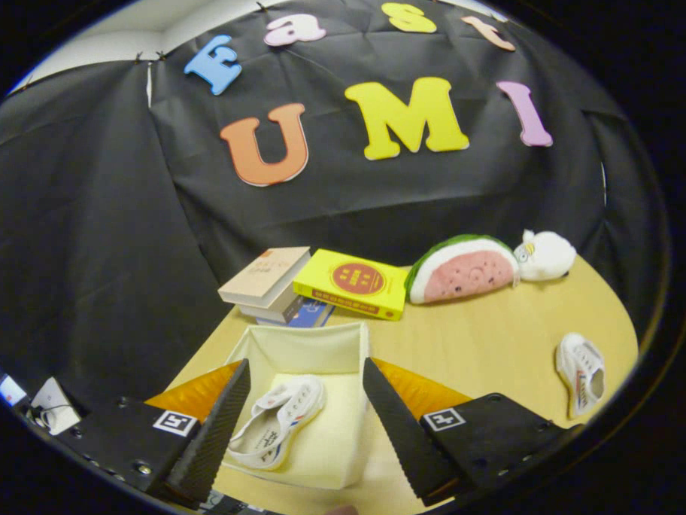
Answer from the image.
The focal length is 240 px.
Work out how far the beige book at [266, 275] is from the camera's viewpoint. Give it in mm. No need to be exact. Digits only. 644
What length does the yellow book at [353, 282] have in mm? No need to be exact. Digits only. 264
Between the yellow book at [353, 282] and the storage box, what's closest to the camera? storage box
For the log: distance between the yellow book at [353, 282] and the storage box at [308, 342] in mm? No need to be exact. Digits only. 257
